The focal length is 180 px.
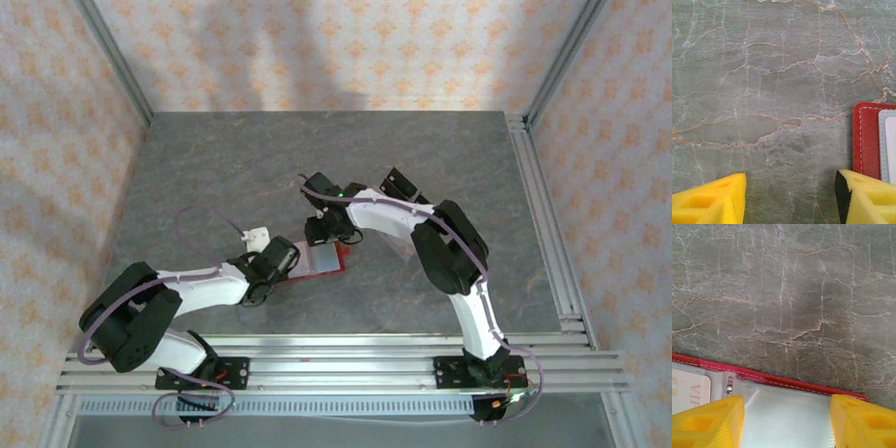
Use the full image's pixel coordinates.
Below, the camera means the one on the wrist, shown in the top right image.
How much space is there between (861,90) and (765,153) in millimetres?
66

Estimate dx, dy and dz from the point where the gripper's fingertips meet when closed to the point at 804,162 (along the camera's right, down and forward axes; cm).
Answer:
(0.7, -0.7, 0.5)

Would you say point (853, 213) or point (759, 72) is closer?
point (853, 213)

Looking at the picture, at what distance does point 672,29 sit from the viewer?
0.116 metres

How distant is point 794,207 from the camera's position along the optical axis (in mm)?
94

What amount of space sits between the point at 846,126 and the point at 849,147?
1.2cm

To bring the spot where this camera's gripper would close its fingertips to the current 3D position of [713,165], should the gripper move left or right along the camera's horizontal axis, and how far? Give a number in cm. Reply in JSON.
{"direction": "left", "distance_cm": 4.2}

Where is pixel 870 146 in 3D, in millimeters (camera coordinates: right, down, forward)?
(46, 18, 95)

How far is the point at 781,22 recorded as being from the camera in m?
0.117

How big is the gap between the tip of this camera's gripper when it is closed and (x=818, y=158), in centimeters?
1.8

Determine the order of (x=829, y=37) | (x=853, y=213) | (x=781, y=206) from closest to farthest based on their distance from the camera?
(x=853, y=213), (x=781, y=206), (x=829, y=37)

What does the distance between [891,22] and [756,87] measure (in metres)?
0.098

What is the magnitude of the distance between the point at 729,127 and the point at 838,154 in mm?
62

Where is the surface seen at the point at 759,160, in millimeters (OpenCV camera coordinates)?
(-13, 26, 99)

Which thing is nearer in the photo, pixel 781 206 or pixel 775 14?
pixel 781 206

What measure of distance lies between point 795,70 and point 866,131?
5.3 cm

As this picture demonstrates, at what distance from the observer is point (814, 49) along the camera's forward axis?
11.3cm

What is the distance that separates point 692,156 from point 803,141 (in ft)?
0.199

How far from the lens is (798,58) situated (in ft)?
0.366

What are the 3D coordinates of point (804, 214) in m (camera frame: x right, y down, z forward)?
(0.010, 0.053, 0.093)

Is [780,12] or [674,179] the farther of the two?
[780,12]

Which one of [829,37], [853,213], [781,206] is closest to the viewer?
[853,213]

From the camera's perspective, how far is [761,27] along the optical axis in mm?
116

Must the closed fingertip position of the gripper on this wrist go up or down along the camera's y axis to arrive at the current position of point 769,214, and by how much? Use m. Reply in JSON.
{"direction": "down", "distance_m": 0.018}

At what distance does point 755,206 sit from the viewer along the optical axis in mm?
94

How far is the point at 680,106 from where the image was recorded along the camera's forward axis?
106 mm

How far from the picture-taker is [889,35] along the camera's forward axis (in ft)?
0.378
